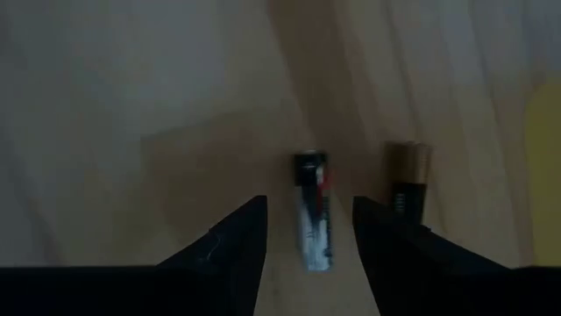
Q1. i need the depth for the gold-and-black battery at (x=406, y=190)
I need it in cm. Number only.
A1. 12.2

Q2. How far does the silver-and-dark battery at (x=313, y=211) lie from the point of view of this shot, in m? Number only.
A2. 0.119

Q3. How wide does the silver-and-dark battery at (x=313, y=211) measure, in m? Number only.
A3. 0.013

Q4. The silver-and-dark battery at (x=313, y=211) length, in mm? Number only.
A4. 50

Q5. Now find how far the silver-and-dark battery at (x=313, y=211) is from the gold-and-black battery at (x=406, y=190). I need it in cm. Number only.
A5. 4.1

